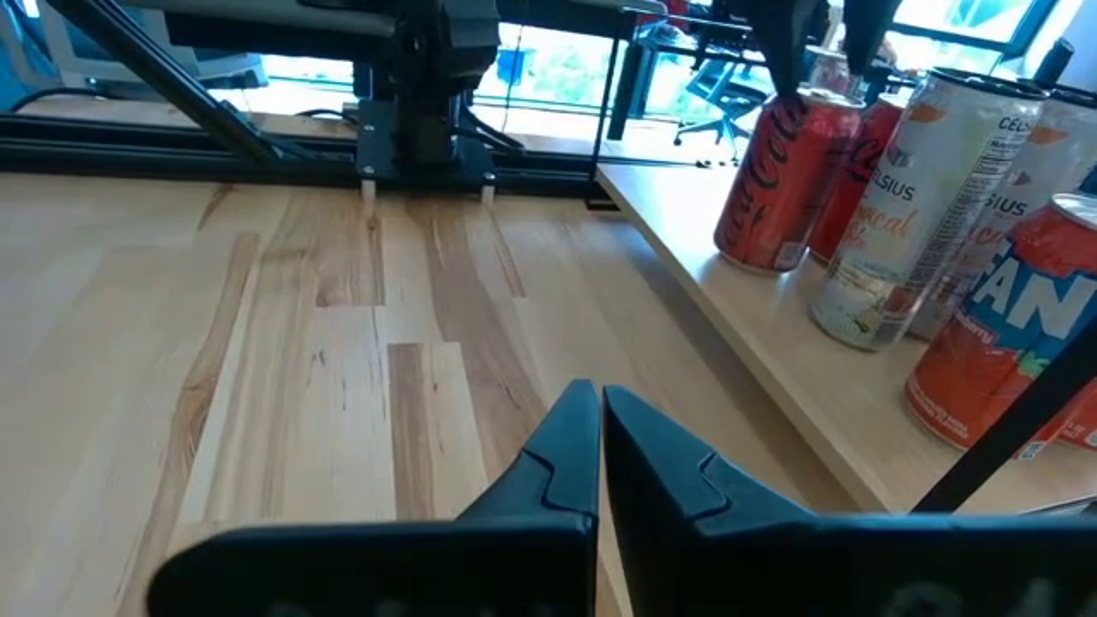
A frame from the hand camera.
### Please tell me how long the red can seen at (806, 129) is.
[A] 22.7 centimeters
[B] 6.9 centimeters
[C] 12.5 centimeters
C

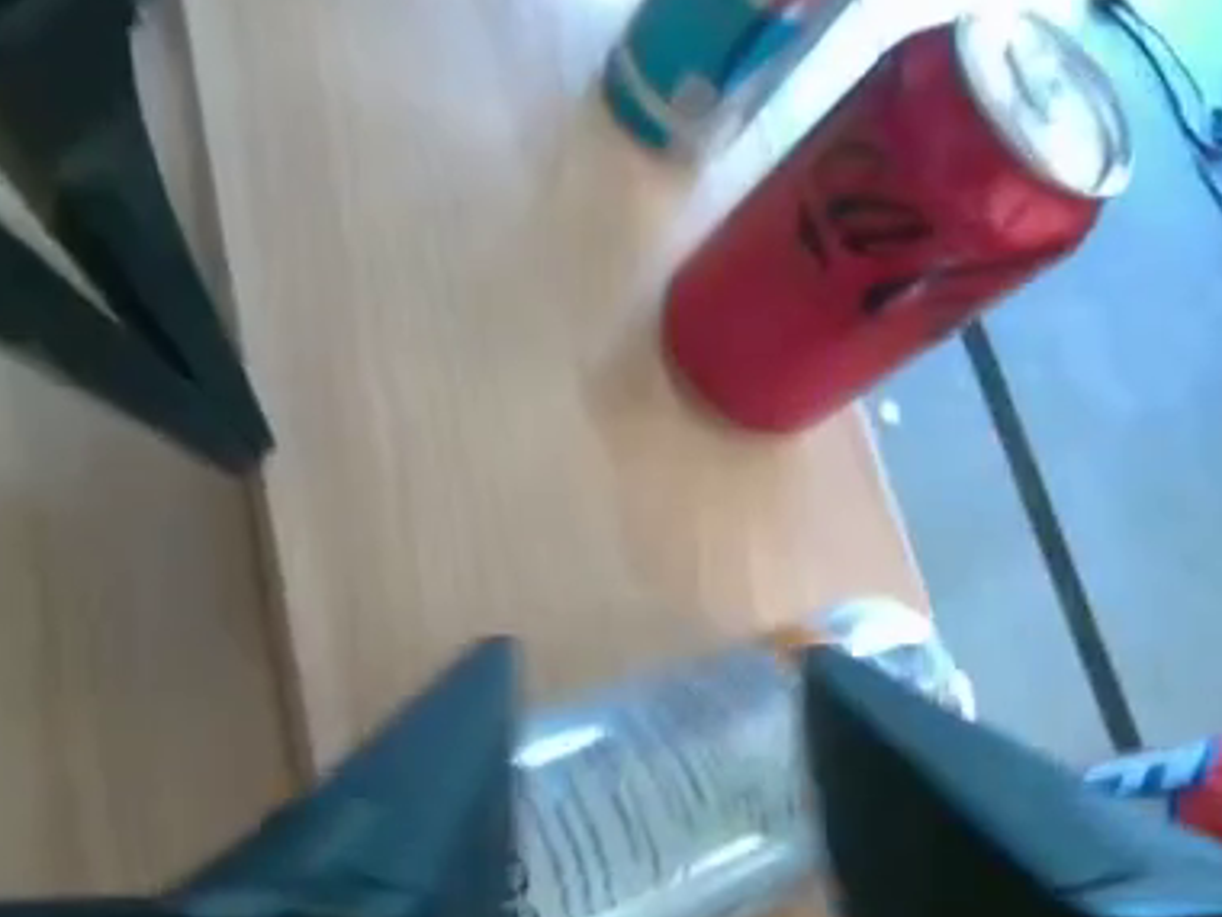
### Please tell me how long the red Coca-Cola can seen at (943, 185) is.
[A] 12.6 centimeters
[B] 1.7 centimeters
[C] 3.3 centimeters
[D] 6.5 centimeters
A

